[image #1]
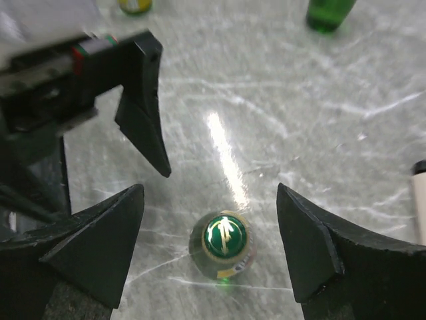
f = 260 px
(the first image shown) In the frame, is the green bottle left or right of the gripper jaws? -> right
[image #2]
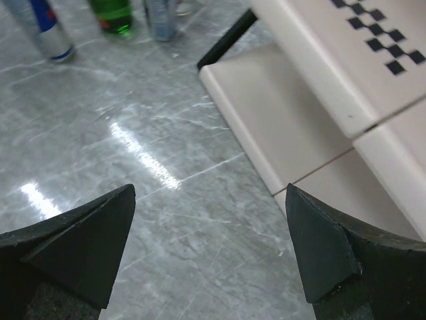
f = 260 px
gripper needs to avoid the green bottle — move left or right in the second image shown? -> right
